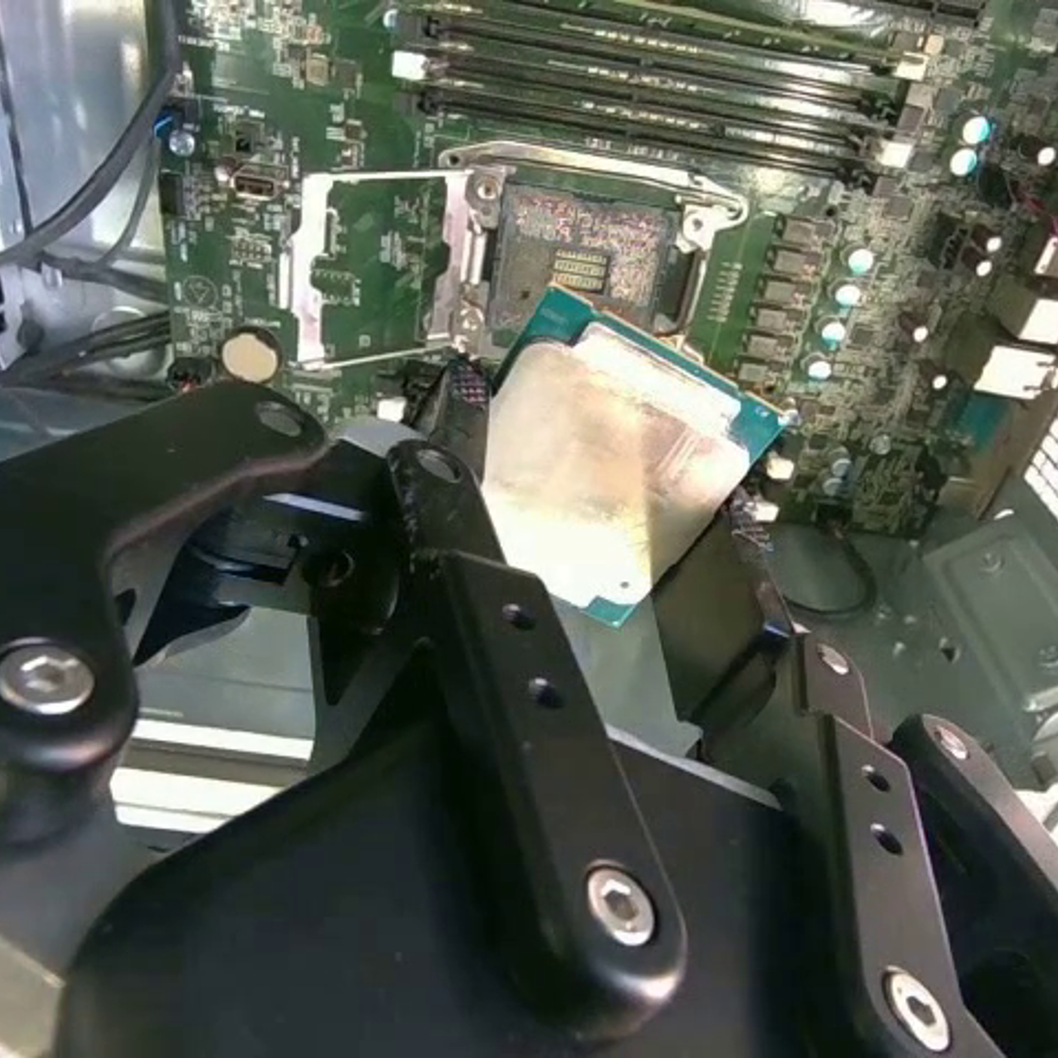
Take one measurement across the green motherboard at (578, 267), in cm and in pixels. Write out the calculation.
Physical span: about 29.2 cm
Endpoints: (168, 267), (1019, 267)
Apparent span = 1019 - 168 = 851 px
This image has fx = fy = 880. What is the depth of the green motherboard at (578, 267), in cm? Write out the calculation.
Depth = focal length * physical span / apparent span = 880 * 29.2 / 851 = 30.2 cm
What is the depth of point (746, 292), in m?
0.305
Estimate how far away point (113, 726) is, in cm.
6.1
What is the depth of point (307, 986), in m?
0.056
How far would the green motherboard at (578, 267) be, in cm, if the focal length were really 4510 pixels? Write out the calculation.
Depth = focal length * physical span / apparent span = 4510 * 29.2 / 851 = 154.7 cm
